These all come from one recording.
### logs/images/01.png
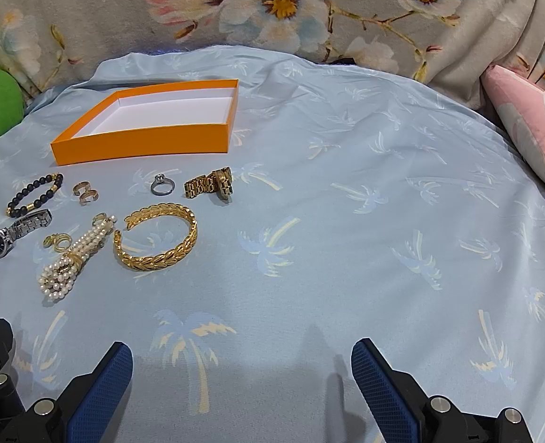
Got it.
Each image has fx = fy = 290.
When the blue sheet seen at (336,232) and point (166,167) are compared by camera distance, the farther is point (166,167).
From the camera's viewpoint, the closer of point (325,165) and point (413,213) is point (413,213).
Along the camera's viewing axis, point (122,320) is one hundred thirty-four millimetres out.
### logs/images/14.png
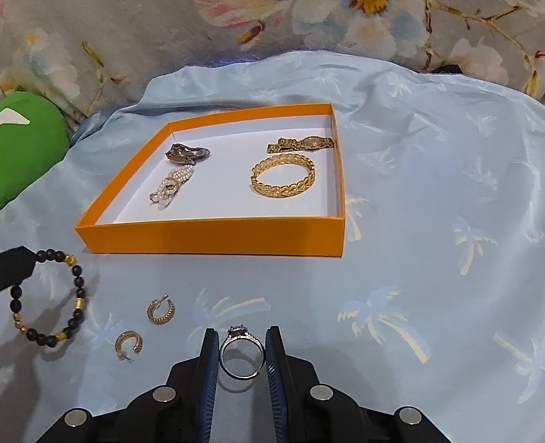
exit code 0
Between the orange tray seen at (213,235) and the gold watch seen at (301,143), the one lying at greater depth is the gold watch.
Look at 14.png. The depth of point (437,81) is three hundred sixty-one millimetres.
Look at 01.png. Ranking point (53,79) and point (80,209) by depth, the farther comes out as point (53,79).
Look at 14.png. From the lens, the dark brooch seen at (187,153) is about three hundred one millimetres away.
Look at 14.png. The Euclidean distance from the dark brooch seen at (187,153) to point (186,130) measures sixty-eight millimetres.
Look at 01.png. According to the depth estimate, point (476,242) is two hundred ten millimetres from the camera.
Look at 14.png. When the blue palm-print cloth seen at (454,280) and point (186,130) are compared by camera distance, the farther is point (186,130).
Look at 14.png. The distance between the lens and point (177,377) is seventy-eight millimetres.
